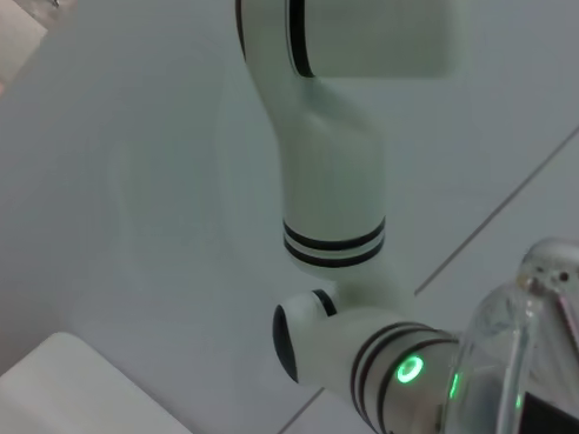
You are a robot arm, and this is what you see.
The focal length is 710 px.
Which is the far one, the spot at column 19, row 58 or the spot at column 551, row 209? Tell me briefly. The spot at column 19, row 58, I'd say.
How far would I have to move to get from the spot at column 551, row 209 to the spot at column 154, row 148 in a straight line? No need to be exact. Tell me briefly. 14 inches or so.
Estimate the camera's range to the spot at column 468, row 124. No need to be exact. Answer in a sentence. Its depth is about 25 inches.
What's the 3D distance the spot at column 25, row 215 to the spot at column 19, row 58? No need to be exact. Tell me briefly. ~133 inches
